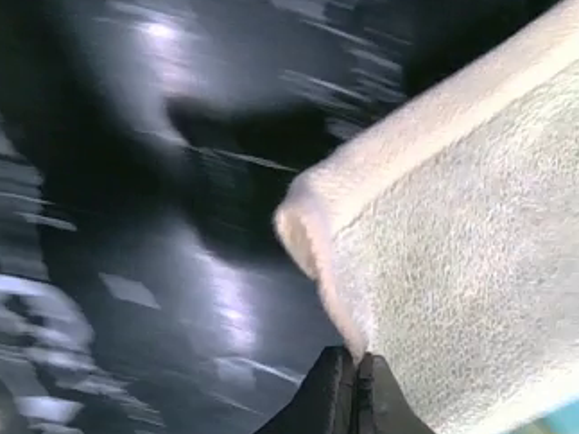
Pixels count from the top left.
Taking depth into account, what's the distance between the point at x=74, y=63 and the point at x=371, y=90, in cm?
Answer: 7.5cm.
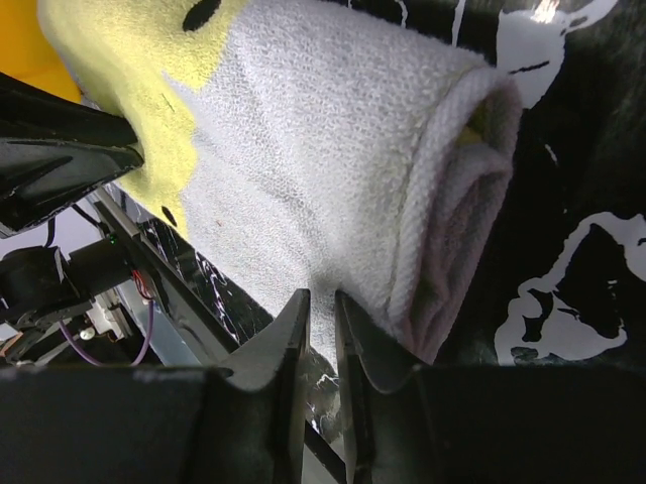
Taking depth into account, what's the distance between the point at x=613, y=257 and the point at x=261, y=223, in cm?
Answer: 11.3cm.
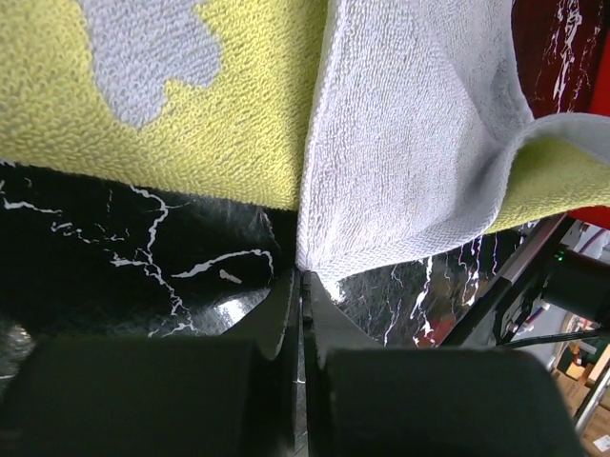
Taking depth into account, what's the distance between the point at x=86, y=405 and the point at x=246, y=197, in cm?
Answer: 8.8cm.
